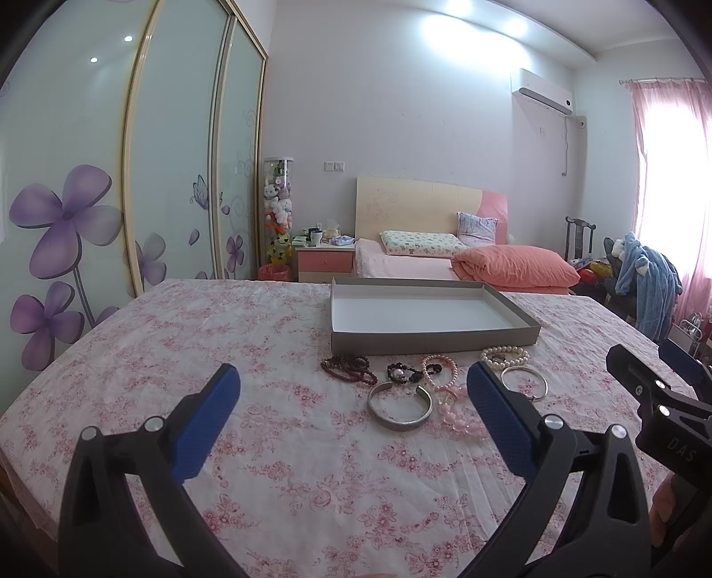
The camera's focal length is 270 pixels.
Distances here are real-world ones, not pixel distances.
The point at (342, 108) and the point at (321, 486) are 2.52 m apart.
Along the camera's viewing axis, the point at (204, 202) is 1.35 m out.
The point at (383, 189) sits 2.22 m from the camera.
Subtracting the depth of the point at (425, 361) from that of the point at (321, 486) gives -0.15 m.
